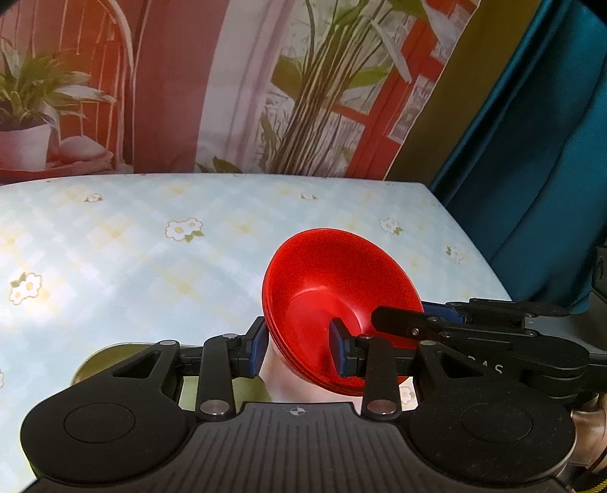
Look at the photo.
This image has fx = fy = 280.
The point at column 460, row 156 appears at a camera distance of 58.6 centimeters.
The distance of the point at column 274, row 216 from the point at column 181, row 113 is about 19.8 centimeters.
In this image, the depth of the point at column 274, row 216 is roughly 33.0 centimeters.
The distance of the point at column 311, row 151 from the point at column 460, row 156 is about 40.1 centimeters.
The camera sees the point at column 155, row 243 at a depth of 24.7 centimeters.
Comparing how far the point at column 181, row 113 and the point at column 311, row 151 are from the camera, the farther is the point at column 311, row 151.
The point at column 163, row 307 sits 20.8 centimeters from the camera.
